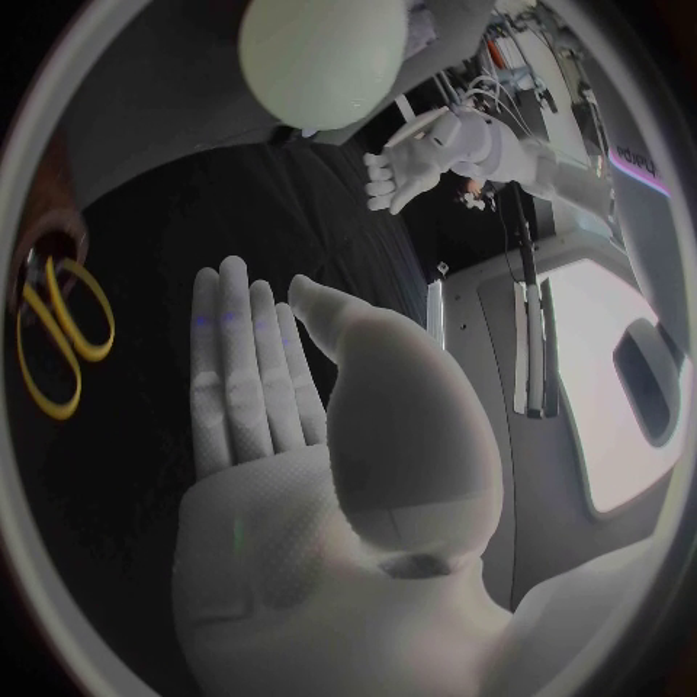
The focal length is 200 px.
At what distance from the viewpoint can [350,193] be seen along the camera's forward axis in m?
1.250

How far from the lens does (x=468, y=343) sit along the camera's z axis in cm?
171.1

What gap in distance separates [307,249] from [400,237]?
5.133ft

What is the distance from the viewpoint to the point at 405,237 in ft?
7.255

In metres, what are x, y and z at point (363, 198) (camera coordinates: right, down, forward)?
(0.173, -0.975, 1.417)

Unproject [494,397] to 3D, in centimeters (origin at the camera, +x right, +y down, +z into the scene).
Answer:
(119.2, 31.3, 124.7)

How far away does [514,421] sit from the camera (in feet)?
3.397

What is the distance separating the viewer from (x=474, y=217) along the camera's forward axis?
204.7 cm

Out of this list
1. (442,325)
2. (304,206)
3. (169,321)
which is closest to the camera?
(169,321)

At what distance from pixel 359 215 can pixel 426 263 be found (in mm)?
1706

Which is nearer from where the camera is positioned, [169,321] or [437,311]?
[169,321]

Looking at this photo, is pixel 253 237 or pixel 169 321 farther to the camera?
pixel 253 237

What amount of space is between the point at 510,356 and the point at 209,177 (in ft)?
7.031

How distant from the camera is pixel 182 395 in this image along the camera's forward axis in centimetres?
38.1

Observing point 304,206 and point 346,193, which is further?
point 346,193

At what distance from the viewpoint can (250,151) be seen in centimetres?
60.3

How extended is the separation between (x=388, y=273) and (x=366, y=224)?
363mm

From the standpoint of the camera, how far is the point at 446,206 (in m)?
2.099

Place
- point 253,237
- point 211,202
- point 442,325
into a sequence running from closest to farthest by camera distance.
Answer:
1. point 211,202
2. point 253,237
3. point 442,325

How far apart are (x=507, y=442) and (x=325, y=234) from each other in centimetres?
156.8

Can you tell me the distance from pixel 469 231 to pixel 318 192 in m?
2.315

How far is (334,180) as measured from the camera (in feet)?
3.624

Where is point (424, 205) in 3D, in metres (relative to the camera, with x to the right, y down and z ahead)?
(1.072, -1.484, 2.170)
